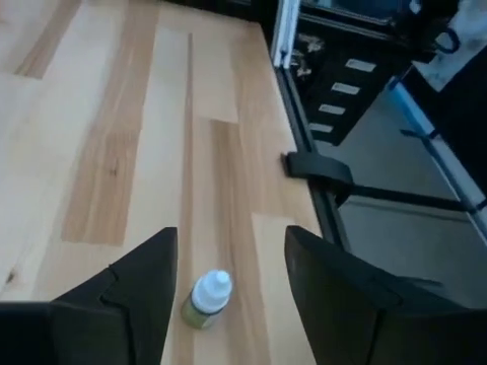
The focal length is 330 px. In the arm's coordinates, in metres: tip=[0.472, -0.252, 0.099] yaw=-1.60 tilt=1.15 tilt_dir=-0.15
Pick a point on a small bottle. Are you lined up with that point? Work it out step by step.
Small bottle: pixel (207, 300)
Spot straight below the gripper: (177, 342)
Offset right in the image ≈ 0.007 m
Offset up in the image ≈ 0.008 m
Image right, in the arm's axes = (cos(yaw), sin(yaw)) = (cos(-1.60), sin(-1.60)) = (-0.029, -1.000)
Image up, in the arm's axes = (-sin(yaw), cos(yaw)) = (1.000, -0.029)
Move = offset right × image right + offset up × image up = 0.007 × (-0.029, -1.000) + 0.008 × (1.000, -0.029) = (0.008, -0.007) m
Goal = tip + move = (0.472, -0.252) + (0.008, -0.007) = (0.480, -0.259) m
Distance to move = √(0.008² + (-0.007)²) = 0.011 m
Lined up (within 0.02 m)? 0.011 < 0.02, so yes
